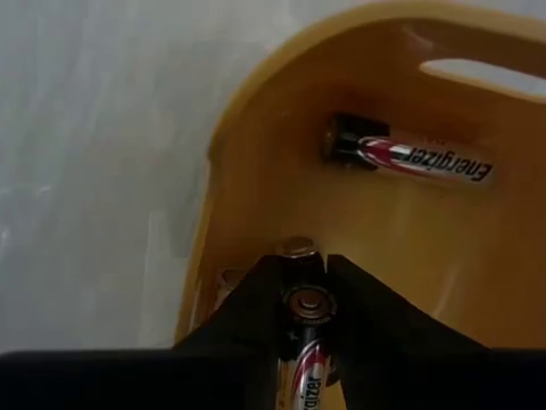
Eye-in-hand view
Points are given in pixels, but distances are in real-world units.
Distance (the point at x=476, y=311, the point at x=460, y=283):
0.013 metres
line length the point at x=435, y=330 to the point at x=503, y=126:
0.086 metres
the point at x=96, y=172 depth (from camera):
0.109 metres
